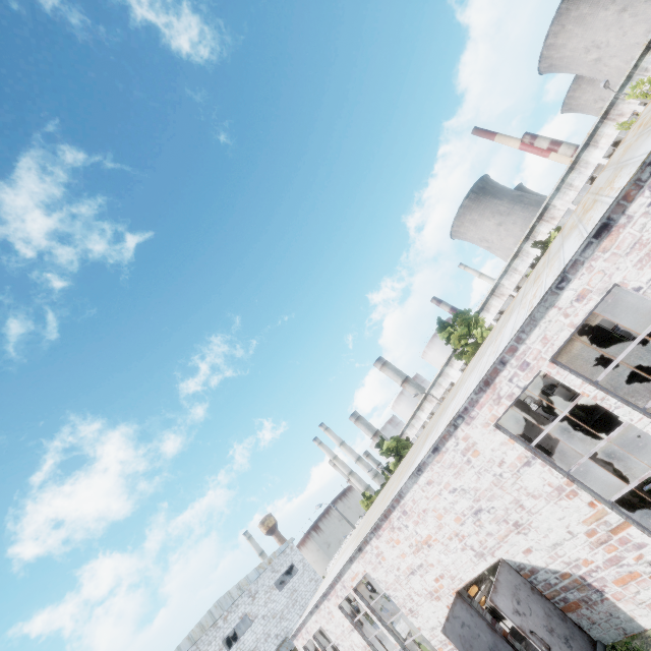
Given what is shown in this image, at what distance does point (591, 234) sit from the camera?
539 cm

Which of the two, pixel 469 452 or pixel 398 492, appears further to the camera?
pixel 398 492

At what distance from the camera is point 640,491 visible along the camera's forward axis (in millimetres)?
8422

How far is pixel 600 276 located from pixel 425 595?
1049 centimetres

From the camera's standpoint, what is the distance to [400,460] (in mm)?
30781

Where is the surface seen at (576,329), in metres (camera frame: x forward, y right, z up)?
(5.97, 4.60, -0.07)

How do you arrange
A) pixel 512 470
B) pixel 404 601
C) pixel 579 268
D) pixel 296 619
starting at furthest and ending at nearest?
pixel 296 619, pixel 404 601, pixel 512 470, pixel 579 268

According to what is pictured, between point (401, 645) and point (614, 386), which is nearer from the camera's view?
point (401, 645)

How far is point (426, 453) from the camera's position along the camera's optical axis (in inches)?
329

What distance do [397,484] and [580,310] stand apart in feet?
26.6

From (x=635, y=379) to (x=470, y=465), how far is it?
12253 mm

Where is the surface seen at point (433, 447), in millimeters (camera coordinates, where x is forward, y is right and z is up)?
(8500, 2829, -3174)

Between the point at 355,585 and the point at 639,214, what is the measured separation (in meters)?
14.3

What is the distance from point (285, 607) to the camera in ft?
110

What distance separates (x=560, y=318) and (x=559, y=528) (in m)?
4.65

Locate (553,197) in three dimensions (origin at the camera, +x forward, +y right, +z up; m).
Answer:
(32.09, 22.52, 12.59)

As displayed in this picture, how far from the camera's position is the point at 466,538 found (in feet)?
28.2

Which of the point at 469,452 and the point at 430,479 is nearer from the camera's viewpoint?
the point at 469,452

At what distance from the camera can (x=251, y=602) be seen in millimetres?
33094

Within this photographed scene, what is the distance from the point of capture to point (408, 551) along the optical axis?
10133 millimetres

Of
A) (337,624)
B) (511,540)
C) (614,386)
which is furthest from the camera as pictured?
(337,624)

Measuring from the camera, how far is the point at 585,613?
7.13 m

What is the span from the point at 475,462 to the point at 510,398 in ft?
6.57
